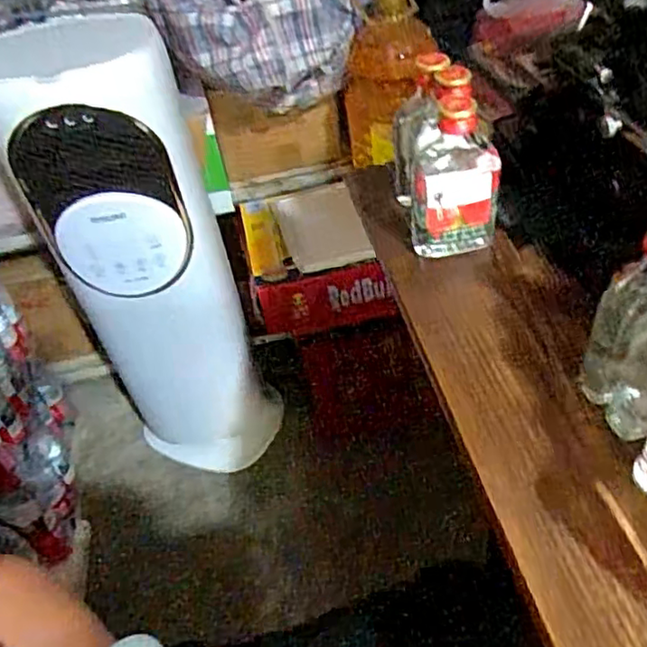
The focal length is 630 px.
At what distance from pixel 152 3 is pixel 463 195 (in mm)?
695

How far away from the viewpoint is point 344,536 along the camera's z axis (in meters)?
1.240

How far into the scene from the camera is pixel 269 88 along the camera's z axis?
3.091 feet

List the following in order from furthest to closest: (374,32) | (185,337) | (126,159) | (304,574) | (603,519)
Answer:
(304,574)
(185,337)
(374,32)
(126,159)
(603,519)

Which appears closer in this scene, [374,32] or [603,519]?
[603,519]

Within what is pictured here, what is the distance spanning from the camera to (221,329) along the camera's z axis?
112.1cm

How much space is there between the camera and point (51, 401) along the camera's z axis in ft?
4.435

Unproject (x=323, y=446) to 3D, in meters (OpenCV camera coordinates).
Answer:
(0.002, 0.251, 1.276)

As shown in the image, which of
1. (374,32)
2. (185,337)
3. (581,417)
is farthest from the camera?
(185,337)

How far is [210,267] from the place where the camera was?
3.650 feet

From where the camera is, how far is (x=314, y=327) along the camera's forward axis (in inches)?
45.73

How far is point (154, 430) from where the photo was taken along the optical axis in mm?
1285

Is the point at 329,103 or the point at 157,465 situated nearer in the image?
the point at 329,103

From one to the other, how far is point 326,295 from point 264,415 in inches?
13.67

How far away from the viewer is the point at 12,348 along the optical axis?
1155mm

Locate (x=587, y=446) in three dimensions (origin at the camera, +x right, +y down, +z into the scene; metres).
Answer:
(0.165, 0.077, 0.383)

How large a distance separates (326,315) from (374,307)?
0.090 meters

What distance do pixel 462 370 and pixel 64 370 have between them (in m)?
1.135

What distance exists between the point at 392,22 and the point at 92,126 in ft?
1.610

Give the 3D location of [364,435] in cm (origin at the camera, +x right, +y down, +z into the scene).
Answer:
(8.4, 22.4, 125.8)

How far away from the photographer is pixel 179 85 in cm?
102.7

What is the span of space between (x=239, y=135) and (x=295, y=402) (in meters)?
0.547

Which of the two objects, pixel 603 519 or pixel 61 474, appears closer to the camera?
pixel 603 519
